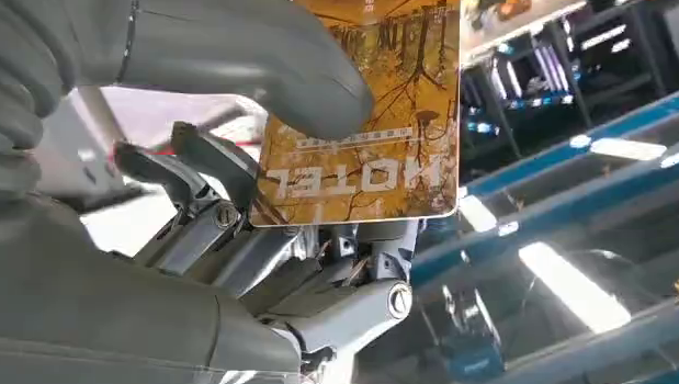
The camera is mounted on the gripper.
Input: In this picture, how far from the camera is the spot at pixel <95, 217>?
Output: 123.0 cm or so.
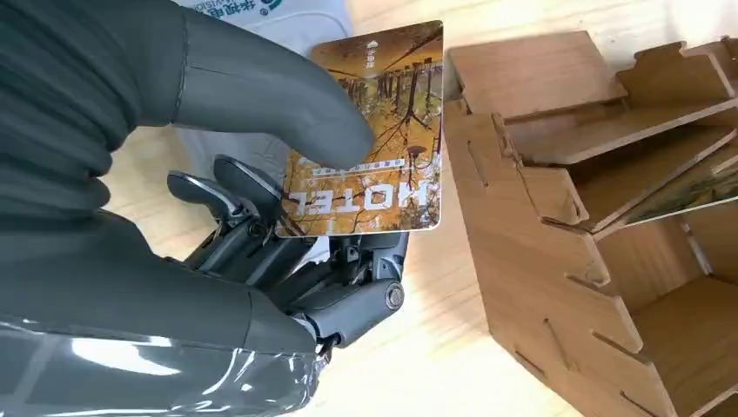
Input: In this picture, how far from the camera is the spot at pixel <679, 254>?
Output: 22.5 cm or so.
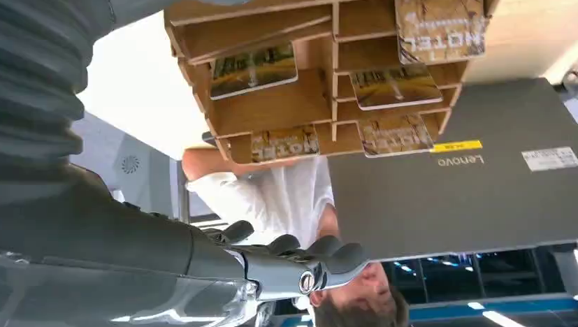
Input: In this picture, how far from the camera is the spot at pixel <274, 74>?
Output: 18.9 cm or so.
